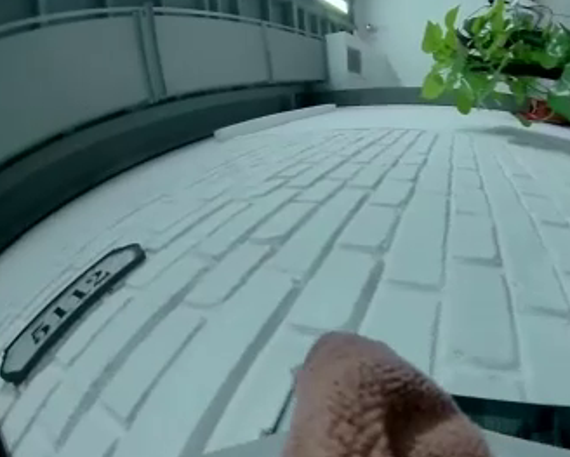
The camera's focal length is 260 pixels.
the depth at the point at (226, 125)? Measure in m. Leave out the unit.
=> 2.604
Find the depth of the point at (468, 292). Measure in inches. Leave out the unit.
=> 7.1
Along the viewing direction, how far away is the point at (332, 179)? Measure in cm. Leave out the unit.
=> 53.0
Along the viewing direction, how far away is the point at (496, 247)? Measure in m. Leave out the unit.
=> 0.225
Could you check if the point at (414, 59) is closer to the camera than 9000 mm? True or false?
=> True
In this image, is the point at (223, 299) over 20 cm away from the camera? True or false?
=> True
